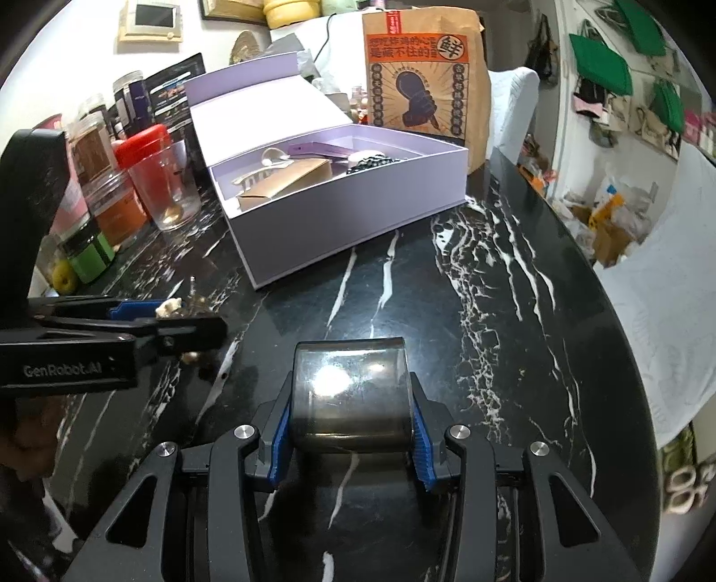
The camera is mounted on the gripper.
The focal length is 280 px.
The surface at 414,390 is how far from the camera?
a. 100 mm b. 197 mm c. 51 mm
a.
Do you think the brown paper bag at 420,80 or the smoky translucent curved block at 351,389 is closer to the camera?
a. the smoky translucent curved block b. the brown paper bag
a.
depth of the surface at 565,448
a. 165 mm b. 89 mm
b.
How far apart, point to point, are the brown paper bag at 420,80 and the smoky translucent curved block at 351,389?
a. 356 mm b. 872 mm c. 227 mm d. 557 mm
a.
I'd like to know the distance between the surface at 229,371 and the surface at 414,390.
a. 16 mm b. 30 mm c. 106 mm d. 56 mm
c.
Checking: how far is the surface at 236,438 from my camera right now?
a. 50 mm b. 72 mm
b.
